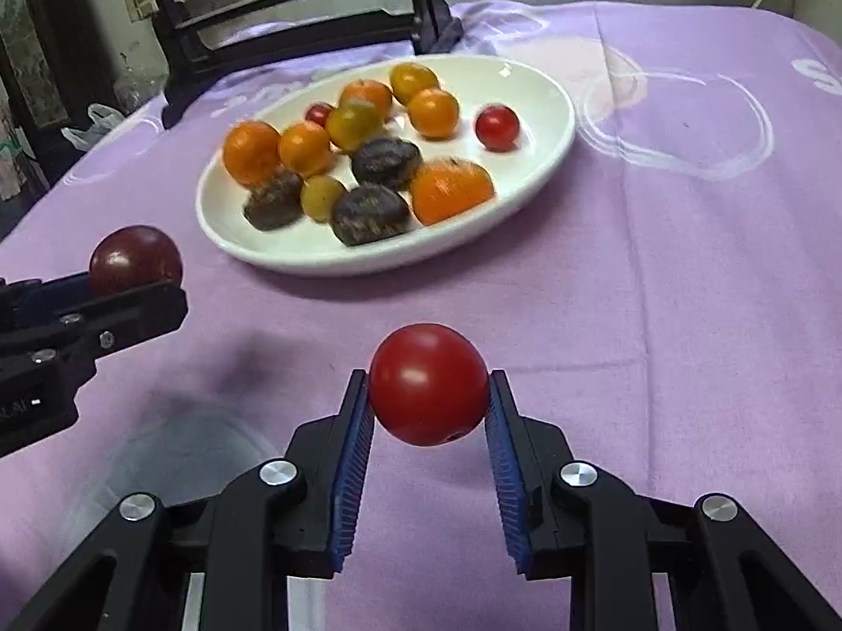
Does a push to the right in the image carry the cherry tomato at pixel (x=138, y=256) toward or away from the dark wrinkled fruit at pixel (x=369, y=214)? Return JSON. Answer: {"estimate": "toward"}
Would a rightward swipe starting at the dark wrinkled fruit at pixel (x=369, y=214), as seen by the camera, head toward the cherry tomato at pixel (x=138, y=256)? Return JSON. Answer: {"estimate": "no"}
